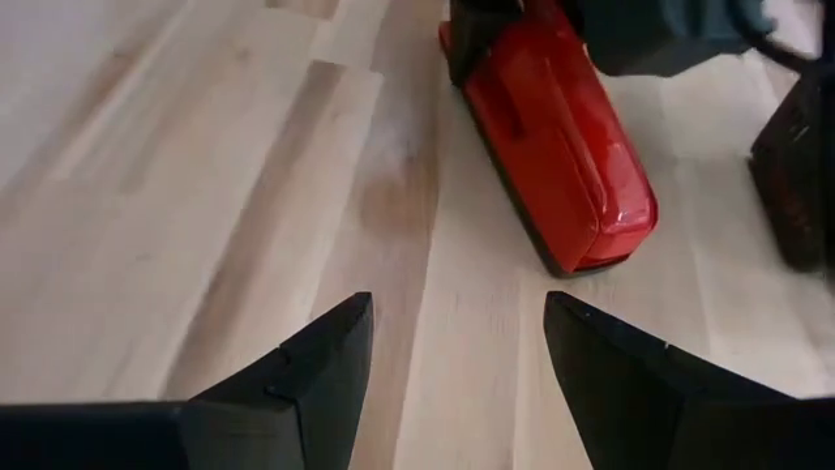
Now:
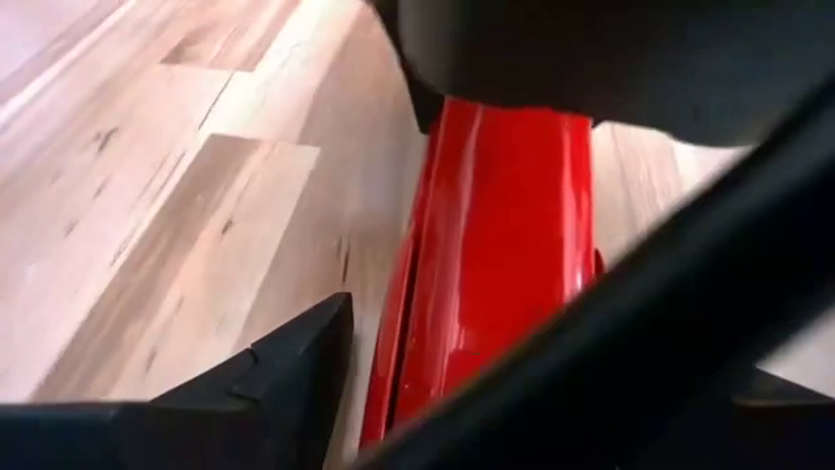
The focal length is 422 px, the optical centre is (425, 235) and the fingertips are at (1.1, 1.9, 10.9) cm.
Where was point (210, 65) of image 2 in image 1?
[302, 12]
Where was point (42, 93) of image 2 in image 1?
[191, 20]
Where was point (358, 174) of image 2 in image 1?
[408, 93]
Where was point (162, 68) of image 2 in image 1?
[269, 10]
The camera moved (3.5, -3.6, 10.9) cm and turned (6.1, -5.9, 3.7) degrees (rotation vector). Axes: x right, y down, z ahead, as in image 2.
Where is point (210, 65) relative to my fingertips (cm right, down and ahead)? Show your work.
In image 1: (302, 12)
Lens distortion: small
With the camera's turn undone = (302, 12) rotated by (-6.1, 5.9, -3.7) degrees = (341, 78)
Shift in x = 341 - 210 = 131 px
Pixels from centre = 341 - 425 = -84 px
Depth = (focal length * move right - pixels from centre * move ahead) / shift = (422 * 3.5 - (-84) * 10.9) / 131 = (1477 - (-915.6)) / 131 = 2392.6 / 131 = 18.3 cm
Right of the camera = (x - centre x) * depth / focal length = (210 - 425) * 18.3 / 422 = -9.3 cm
Down from the camera = (y - centre y) * depth / focal length = (65 - 235) * 18.3 / 422 = -7.4 cm
From the fingertips = (right, down, depth) - fingertips = (-9.3, -7.4, 18.3) - (1.1, 1.9, 10.9) = (-10.4, -9.3, 7.4) cm
Between the fingers? no
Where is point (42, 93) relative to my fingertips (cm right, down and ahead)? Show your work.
In image 1: (191, 20)
Lens distortion: small
With the camera's turn undone = (191, 20) rotated by (-6.1, 5.9, -3.7) degrees = (243, 95)
Shift in x = 243 - 42 = 201 px
Pixels from centre = 243 - 425 = -182 px
Depth = (focal length * move right - pixels from centre * move ahead) / shift = (422 * 3.5 - (-182) * 10.9) / 201 = (1477 - (-1983.8)) / 201 = 3460.8 / 201 = 17.2 cm
Right of the camera: about -15.9 cm
Down from the camera: about -5.9 cm
From the fingertips = (right, down, depth) - fingertips = (-15.9, -5.9, 17.2) - (1.1, 1.9, 10.9) = (-17.0, -7.8, 6.3) cm
Between the fingers? no
